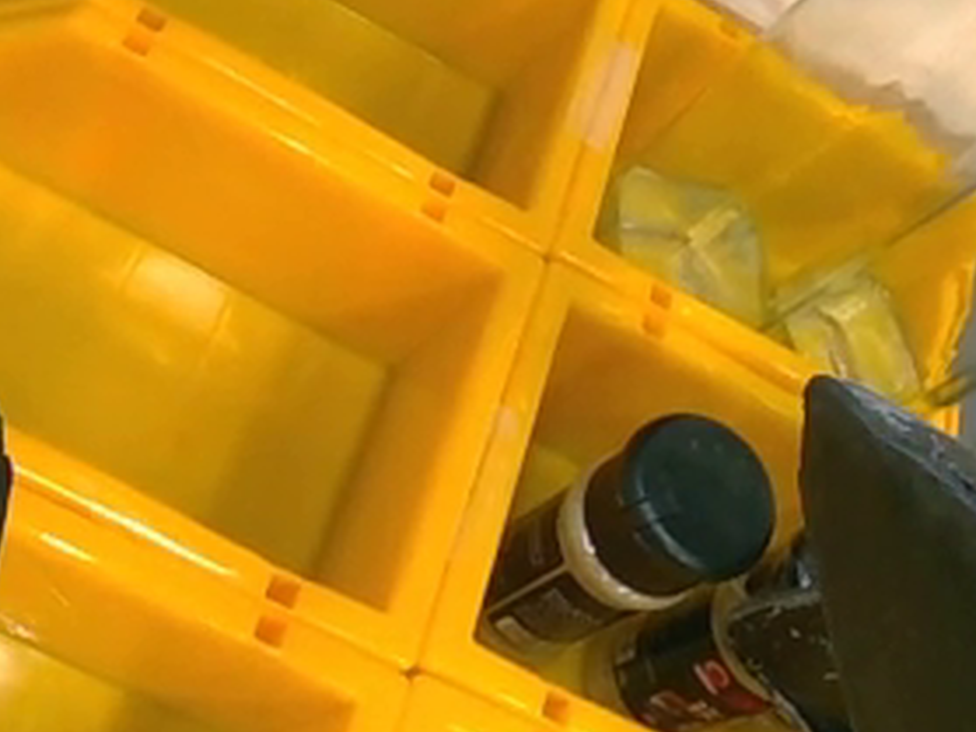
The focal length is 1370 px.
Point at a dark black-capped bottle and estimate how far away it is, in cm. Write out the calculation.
Location: (669, 520)
Opposite edges: (587, 475), (652, 611)
Size in pixels = sqrt((652 - 587)**2 + (611 - 475)**2) = 151 px
Real size ~ 3.7 cm
Distance = focal length * real size / size in pixels = 1370 * 3.7 / 151 = 33.6 cm
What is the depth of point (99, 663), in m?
0.339
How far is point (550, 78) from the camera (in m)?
0.432
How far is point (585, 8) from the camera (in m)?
0.435
